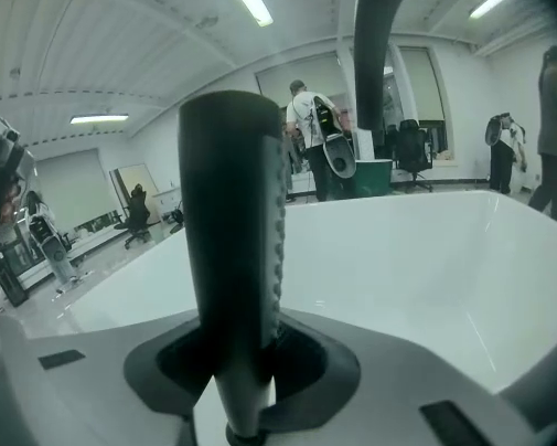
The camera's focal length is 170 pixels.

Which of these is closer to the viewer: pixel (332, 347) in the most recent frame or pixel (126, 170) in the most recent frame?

Pixel (332, 347) in the most recent frame.

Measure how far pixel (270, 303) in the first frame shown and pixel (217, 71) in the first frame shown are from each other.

3627 millimeters.

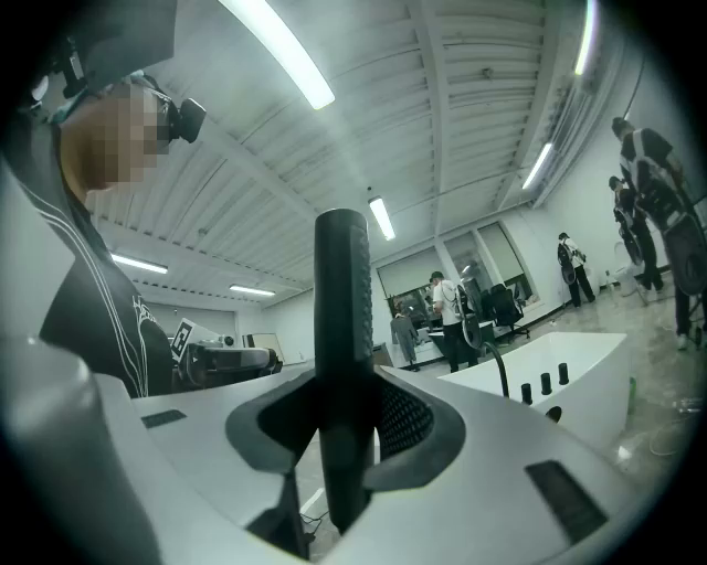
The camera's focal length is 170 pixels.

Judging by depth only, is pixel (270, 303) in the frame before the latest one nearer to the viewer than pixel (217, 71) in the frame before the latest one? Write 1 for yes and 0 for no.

1

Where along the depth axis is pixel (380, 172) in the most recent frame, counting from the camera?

1806 millimeters.

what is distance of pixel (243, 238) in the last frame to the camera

2186 millimeters.

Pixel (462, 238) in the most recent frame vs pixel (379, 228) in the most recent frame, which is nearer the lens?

Pixel (379, 228) in the most recent frame.

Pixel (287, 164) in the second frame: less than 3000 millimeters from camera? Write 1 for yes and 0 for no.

1

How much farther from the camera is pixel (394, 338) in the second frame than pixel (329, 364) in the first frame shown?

3167 millimeters.

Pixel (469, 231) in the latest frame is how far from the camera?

3281 millimeters.

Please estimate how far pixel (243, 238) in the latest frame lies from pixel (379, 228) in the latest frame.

2274 millimeters.

